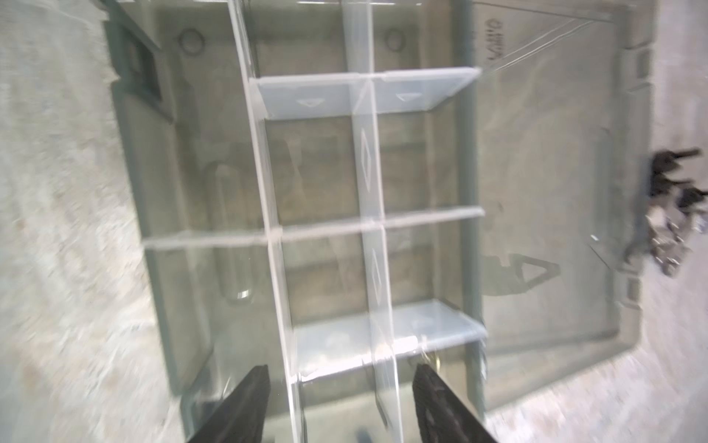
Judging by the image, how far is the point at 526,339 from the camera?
0.781 ft

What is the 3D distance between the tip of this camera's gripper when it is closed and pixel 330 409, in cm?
14.5

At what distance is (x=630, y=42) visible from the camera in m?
0.224

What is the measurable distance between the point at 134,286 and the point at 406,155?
0.216 metres

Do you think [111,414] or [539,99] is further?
[539,99]

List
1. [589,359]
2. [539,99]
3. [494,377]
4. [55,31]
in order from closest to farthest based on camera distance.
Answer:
1. [55,31]
2. [539,99]
3. [494,377]
4. [589,359]

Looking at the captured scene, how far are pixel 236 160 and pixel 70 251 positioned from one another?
12.0cm

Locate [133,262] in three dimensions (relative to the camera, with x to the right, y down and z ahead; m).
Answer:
(-0.146, 0.019, 0.171)

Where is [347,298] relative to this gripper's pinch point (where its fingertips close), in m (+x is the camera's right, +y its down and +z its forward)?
(0.002, -0.001, 0.105)

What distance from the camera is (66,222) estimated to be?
0.528 feet

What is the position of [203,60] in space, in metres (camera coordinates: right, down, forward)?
(-0.094, -0.107, 0.165)

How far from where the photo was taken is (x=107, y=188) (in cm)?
16.3

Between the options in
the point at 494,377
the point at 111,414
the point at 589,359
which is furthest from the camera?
the point at 589,359

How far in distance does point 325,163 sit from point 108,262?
161 mm

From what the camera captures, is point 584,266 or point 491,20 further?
point 584,266

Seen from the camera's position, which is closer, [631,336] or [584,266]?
[584,266]

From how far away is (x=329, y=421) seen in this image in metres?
0.209

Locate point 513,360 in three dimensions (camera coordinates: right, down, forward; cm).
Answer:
(16.2, 11.5, 23.8)

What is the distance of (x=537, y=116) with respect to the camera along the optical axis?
21.4cm

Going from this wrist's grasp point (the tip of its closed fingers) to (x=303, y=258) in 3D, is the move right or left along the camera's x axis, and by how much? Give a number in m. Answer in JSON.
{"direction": "left", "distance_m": 0.032}

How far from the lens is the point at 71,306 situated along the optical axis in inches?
6.53

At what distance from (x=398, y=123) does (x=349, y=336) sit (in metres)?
0.152

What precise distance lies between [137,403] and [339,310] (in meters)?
0.158

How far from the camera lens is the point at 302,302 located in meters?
0.193

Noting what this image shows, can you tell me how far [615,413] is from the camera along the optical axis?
27.2 centimetres

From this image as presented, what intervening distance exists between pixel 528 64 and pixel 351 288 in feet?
0.750

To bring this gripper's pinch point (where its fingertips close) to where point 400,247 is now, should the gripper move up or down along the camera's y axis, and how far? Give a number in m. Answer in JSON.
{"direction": "up", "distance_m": 0.039}
